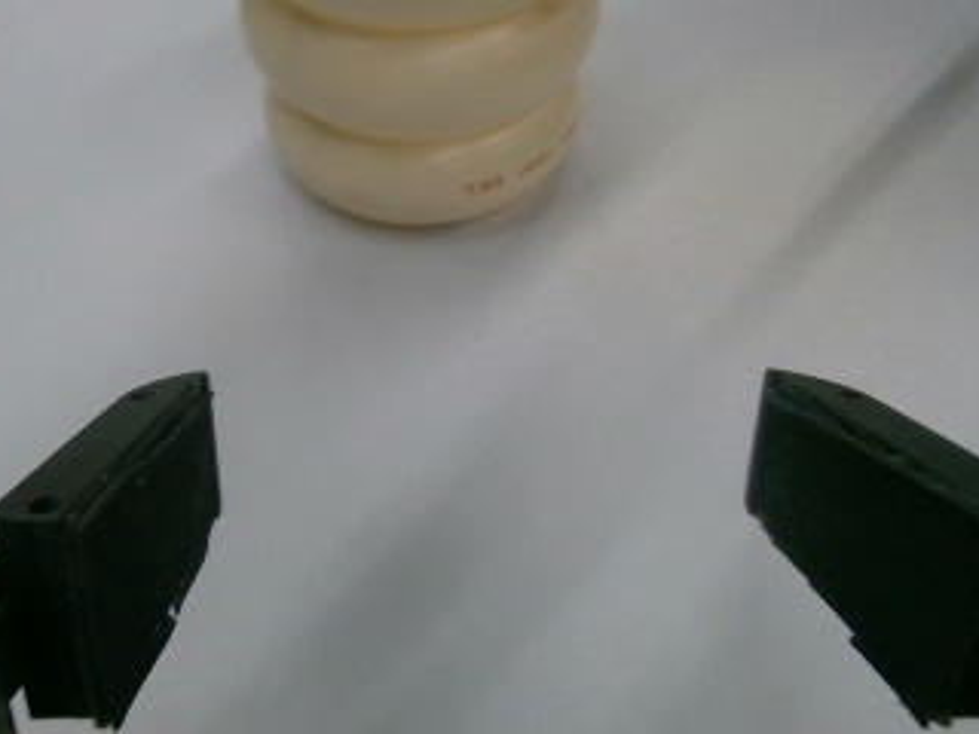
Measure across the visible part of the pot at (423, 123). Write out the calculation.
Physical size ≈ 9.4 cm
Edges: (267, 113), (576, 113)
Size in the image = 576 - 267 = 309 px
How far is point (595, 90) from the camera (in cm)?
25.1
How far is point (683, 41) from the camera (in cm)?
26.7
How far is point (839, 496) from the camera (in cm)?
7.7
